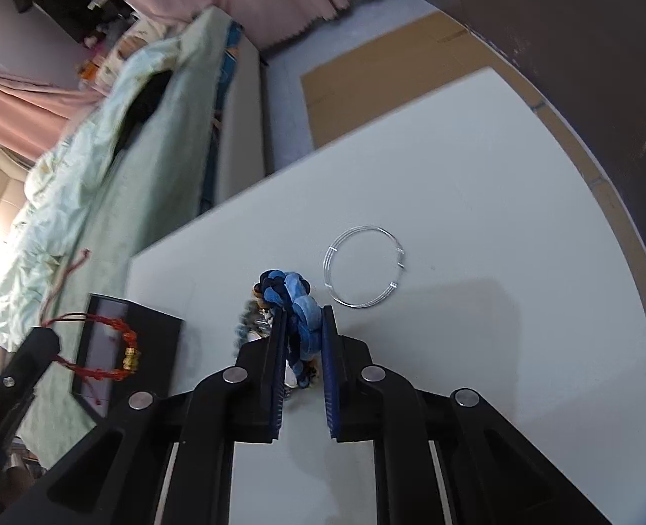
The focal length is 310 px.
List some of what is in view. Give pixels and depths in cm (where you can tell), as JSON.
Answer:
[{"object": "blue braided bracelet", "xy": [295, 291]}, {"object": "thin silver bangle", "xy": [365, 266]}, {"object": "white table", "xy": [475, 219], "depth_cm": 15.9}]

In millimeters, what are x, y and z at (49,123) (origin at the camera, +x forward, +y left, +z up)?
(1288, 1847, 906)

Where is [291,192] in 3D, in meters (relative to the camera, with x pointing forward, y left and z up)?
(0.244, 0.025, 0.057)

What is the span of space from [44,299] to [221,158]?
28.16 inches

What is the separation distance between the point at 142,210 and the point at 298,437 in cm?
42.4

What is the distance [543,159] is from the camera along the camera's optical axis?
142 mm

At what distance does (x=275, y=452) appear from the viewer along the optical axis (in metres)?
0.170

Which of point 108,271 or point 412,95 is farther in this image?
point 412,95

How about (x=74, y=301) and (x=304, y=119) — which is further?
(x=304, y=119)

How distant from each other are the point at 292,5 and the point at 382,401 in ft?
5.418

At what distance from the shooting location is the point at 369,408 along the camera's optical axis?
0.073m

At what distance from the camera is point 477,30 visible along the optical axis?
2.337 ft

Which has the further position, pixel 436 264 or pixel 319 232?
pixel 319 232

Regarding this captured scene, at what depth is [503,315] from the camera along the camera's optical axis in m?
0.135

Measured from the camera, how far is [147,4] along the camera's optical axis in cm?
82.3

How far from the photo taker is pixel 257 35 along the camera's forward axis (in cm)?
121.3

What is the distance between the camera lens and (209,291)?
9.94 inches

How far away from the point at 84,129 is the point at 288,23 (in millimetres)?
1106
